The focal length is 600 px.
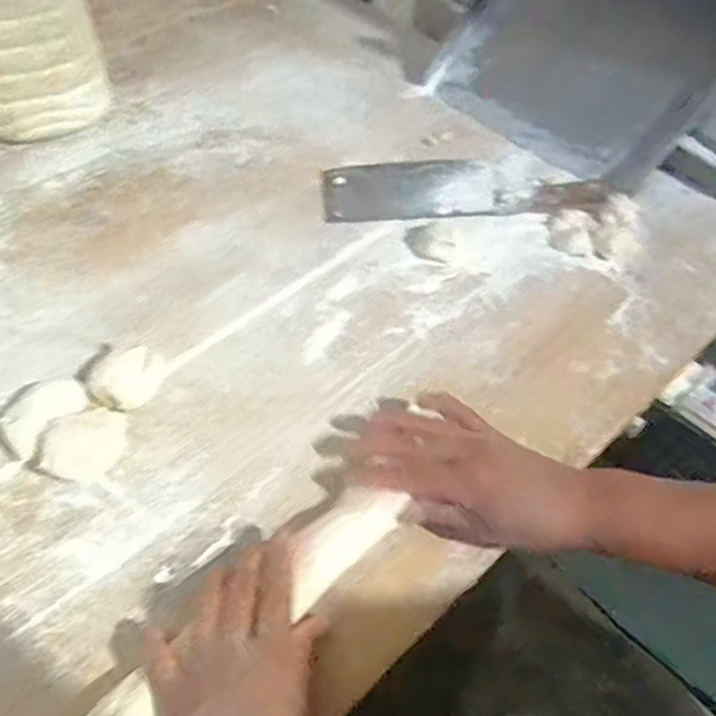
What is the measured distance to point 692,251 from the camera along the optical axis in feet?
2.042

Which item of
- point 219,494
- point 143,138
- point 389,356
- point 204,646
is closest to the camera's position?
point 204,646

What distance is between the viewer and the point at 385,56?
826 millimetres

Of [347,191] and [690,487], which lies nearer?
[690,487]

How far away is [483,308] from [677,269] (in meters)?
0.209

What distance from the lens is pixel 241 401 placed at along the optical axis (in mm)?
505

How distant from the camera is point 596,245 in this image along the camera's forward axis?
24.09 inches

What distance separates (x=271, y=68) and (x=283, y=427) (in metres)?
0.544

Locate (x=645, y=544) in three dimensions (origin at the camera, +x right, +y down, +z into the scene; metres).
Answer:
(0.182, 0.118, 0.378)

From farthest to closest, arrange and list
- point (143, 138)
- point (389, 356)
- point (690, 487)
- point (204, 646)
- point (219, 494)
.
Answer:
point (143, 138) > point (389, 356) > point (219, 494) > point (690, 487) > point (204, 646)

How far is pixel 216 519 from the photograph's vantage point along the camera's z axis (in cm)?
44.3

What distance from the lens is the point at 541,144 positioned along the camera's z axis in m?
0.714

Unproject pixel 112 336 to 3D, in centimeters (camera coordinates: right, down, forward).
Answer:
(-21.5, -1.9, 53.0)

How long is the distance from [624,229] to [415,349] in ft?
0.878

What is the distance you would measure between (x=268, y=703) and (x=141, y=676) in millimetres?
84

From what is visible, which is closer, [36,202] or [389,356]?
[389,356]

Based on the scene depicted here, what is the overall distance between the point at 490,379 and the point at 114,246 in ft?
1.270

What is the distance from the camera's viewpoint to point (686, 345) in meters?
0.557

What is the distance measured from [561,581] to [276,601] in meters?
0.263

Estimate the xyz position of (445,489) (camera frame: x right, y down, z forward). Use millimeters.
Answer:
(60, 91, 414)

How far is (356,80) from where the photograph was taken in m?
0.796

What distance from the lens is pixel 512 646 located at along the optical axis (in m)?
0.482

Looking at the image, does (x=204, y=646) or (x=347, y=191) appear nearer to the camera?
(x=204, y=646)
